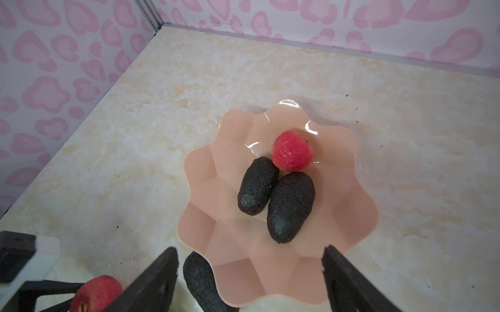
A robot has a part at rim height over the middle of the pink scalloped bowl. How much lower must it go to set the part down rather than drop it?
0.060 m
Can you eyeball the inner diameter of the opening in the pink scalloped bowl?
0.235 m
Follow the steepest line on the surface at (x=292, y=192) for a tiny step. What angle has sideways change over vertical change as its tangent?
84 degrees
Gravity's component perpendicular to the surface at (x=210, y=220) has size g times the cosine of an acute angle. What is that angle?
46 degrees
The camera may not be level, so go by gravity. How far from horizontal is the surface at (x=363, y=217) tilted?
50 degrees
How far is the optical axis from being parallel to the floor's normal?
27 degrees
